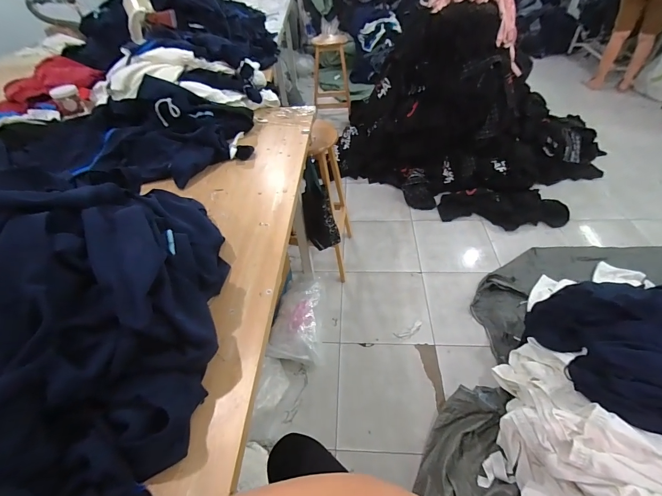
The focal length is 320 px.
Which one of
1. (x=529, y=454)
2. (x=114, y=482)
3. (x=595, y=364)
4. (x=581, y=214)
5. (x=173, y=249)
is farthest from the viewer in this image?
(x=581, y=214)

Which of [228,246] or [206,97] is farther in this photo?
[206,97]

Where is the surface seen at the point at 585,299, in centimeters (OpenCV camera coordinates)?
(81.9, 16.6, 103.6)

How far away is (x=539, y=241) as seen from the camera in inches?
68.39

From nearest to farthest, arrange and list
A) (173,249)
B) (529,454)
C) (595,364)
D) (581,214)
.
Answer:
(173,249)
(595,364)
(529,454)
(581,214)

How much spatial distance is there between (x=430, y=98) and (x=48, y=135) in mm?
1843

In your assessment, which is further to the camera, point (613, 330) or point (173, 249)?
point (613, 330)

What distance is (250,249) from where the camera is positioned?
2.271 feet

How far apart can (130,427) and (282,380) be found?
0.90 m

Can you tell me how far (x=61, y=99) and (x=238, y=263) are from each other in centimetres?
120.0

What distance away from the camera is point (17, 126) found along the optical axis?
0.97 m

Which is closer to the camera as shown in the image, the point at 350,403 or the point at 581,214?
the point at 350,403

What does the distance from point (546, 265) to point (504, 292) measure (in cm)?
33.5

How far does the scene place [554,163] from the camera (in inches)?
80.60

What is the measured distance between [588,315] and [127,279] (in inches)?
48.76

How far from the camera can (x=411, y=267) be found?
5.432 ft

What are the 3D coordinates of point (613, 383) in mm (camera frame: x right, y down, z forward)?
(762, 365, 866)

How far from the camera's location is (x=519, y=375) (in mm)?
1157

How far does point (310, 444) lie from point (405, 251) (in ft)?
4.13

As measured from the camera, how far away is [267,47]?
68.34 inches

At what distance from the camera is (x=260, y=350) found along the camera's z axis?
1.740ft

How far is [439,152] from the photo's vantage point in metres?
2.05

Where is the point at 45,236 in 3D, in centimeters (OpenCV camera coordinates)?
(-38.7, -1.5, 43.6)
